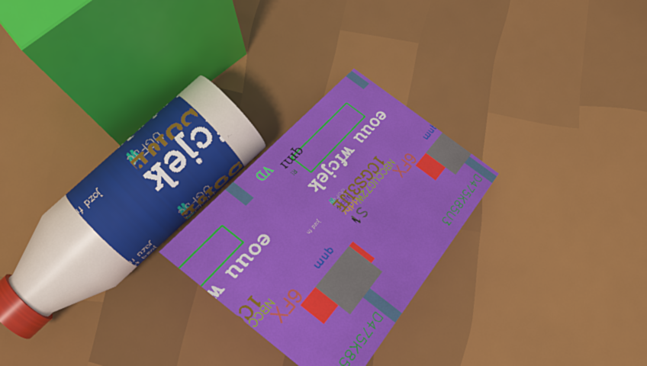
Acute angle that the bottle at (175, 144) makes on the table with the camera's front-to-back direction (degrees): 45 degrees
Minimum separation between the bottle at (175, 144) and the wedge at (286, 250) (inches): 0.2 inches
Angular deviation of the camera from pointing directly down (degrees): 13 degrees
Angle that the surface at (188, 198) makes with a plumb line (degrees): 29 degrees
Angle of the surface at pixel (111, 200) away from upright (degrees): 88 degrees
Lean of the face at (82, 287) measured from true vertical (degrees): 30 degrees
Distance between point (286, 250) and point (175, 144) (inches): 2.8 inches
